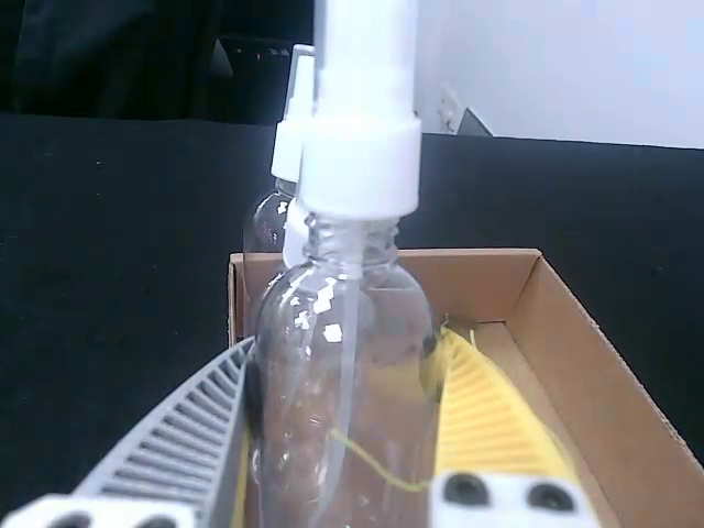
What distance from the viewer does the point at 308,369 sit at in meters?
0.101

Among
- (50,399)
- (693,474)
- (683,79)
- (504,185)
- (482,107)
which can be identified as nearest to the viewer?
(693,474)

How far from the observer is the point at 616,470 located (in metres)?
0.204

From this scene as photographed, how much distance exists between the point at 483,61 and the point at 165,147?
108.3 cm

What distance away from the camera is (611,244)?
1.183 ft

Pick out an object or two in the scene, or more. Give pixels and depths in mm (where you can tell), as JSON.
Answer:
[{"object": "upright clear bottle", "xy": [336, 374]}, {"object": "box", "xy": [528, 319], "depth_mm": 264}]

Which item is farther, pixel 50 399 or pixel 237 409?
pixel 50 399

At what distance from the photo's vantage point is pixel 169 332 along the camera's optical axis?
0.249 m

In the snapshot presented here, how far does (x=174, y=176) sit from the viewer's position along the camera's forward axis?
1.144 feet

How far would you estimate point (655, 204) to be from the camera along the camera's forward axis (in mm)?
412

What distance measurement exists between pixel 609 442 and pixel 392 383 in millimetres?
156

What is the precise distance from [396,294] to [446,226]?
0.256 m

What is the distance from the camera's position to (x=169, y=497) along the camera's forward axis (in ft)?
0.259

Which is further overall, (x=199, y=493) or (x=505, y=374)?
(x=505, y=374)

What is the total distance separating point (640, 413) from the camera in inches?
7.67

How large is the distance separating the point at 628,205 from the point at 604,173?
0.046 meters

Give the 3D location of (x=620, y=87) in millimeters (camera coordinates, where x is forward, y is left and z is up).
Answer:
(856, -480, 293)

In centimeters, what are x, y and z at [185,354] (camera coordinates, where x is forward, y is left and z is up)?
(24.0, 7.5, -4.6)
